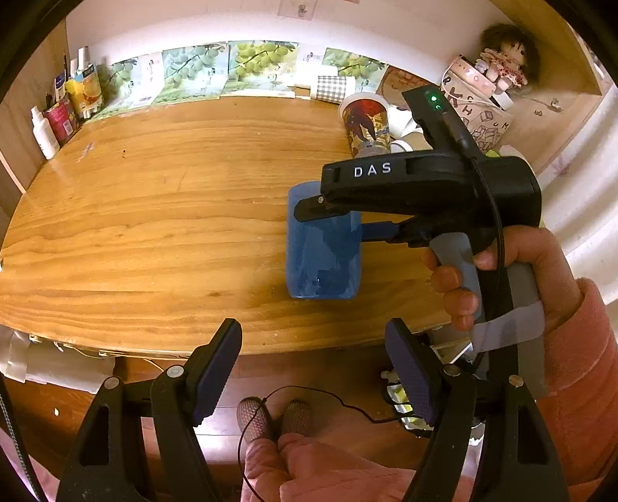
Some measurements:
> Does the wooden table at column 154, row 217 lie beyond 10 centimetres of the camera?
yes
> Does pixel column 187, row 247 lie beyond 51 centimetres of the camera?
no
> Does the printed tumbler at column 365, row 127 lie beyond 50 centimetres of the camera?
no
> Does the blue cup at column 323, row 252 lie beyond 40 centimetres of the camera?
no
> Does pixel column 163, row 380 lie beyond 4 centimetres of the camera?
yes
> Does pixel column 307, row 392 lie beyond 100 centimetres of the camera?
no
